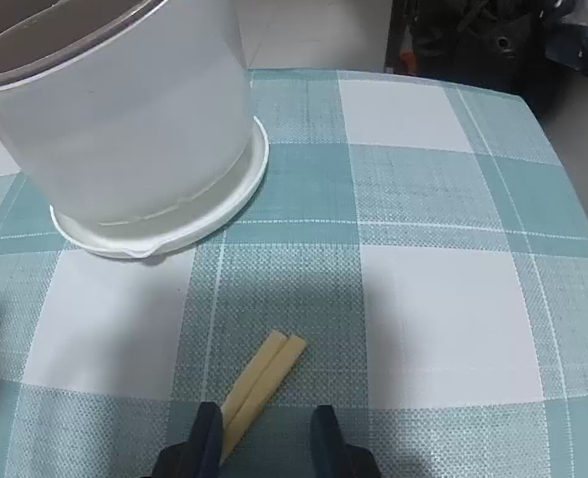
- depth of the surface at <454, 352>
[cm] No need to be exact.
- 13 cm
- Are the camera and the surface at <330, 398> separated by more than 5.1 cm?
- yes
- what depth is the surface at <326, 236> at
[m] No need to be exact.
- 0.16 m
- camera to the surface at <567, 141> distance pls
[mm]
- 343 mm
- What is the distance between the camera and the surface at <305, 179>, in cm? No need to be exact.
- 19 cm
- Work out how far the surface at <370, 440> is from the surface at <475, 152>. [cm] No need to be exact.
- 17 cm
